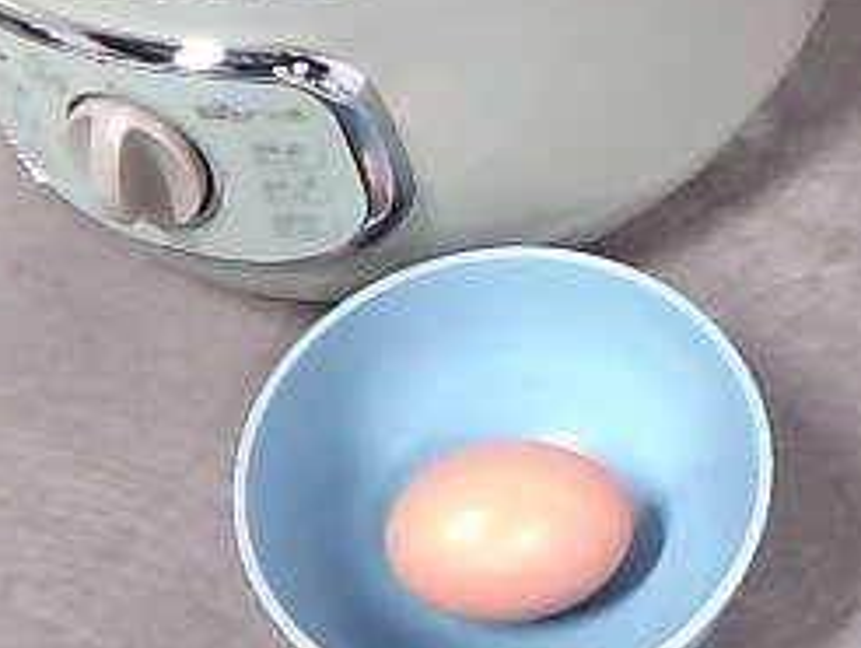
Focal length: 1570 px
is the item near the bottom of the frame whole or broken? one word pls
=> Whole
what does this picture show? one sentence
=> A brown egg sits in a blue bowl on a grey surface, next to a rounded pale appliance with a control dial and chrome trim.
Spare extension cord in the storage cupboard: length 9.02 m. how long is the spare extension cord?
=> 9.02 m
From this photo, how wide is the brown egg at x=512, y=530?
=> The brown egg at x=512, y=530: about 0.058 metres.
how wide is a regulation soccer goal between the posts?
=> It's 7.32 m wide.
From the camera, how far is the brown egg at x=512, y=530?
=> Somewhere near 0.365 metres.
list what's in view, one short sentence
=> A brown egg, a blue bowl with a white rim, and a pale appliance with a dial on a grey surface.
